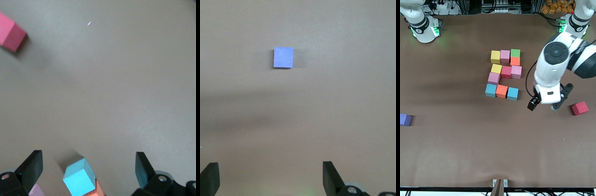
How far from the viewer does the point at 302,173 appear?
27.30 inches

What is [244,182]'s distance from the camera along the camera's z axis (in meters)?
0.686

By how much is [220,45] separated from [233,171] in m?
0.479

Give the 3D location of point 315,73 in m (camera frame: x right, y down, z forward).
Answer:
(0.061, -0.085, 0.624)

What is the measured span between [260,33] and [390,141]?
621mm

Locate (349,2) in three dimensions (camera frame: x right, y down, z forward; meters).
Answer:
(0.165, -0.311, 0.586)

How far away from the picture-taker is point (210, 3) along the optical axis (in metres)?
0.555

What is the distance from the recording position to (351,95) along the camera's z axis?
0.646 m

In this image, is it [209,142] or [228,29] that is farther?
[209,142]

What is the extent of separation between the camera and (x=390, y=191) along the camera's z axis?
729 mm

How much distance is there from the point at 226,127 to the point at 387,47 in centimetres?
63.5

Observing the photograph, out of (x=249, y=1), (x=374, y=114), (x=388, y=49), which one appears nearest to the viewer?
(x=249, y=1)

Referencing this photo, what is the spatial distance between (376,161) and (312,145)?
0.258m

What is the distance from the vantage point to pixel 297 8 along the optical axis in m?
0.578

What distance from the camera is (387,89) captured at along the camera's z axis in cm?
65.0

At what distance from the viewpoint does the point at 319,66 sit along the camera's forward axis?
62.0cm

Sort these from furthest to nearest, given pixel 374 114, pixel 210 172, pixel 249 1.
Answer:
1. pixel 374 114
2. pixel 249 1
3. pixel 210 172

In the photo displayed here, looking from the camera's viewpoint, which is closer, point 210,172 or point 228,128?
point 210,172

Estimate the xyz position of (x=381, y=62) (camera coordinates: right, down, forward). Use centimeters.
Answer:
(28.6, -12.0, 63.0)

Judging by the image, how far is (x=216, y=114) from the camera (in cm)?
62.7

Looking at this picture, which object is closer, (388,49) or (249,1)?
(249,1)

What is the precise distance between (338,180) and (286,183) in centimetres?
65.2

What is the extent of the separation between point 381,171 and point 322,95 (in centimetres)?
38.6
